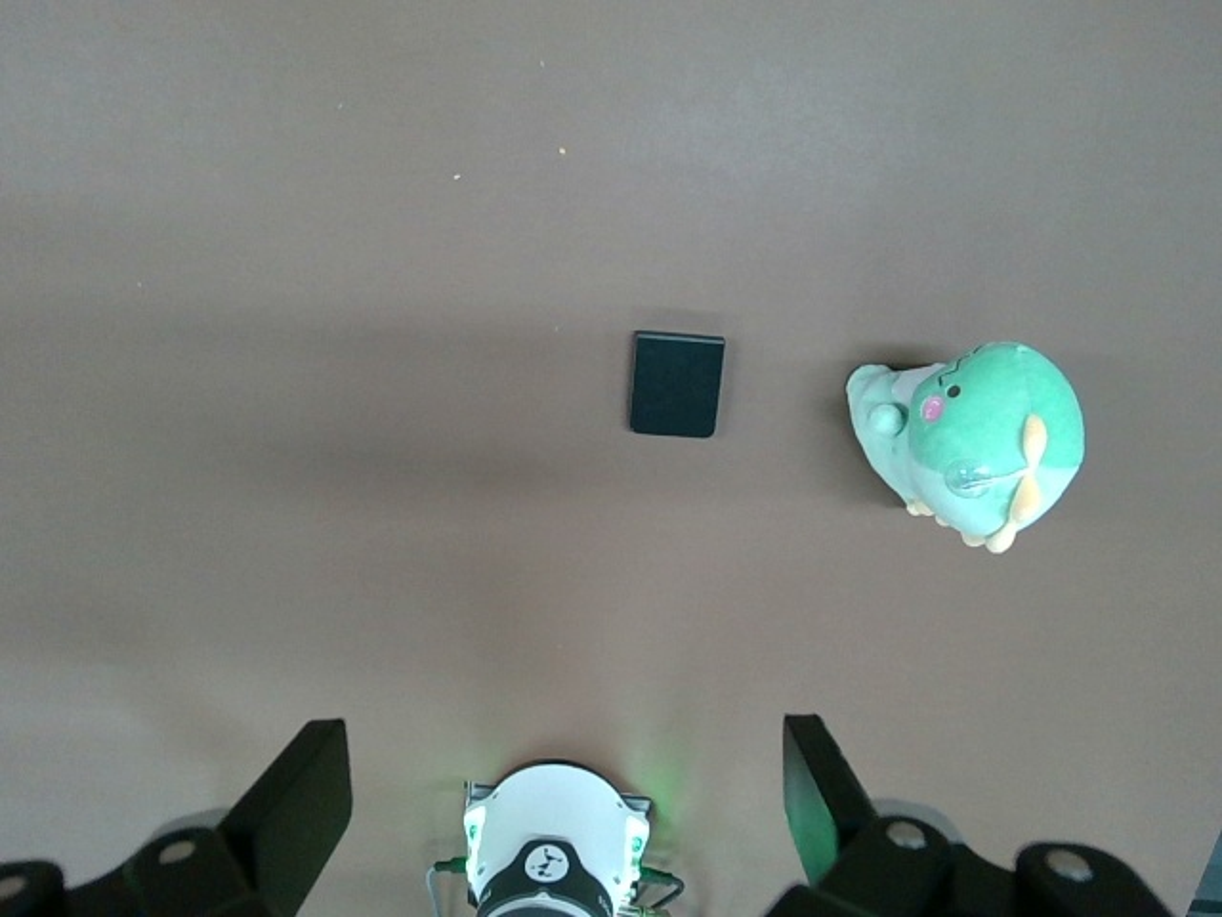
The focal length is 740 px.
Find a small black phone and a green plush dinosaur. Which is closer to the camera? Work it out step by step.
Small black phone: at (678, 384), depth ≈ 60.4 cm
Green plush dinosaur: at (972, 440), depth ≈ 45.1 cm
Depths: 45.1 < 60.4
Answer: green plush dinosaur
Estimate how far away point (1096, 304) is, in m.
0.584
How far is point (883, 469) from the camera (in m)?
0.579
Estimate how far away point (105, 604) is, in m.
0.694
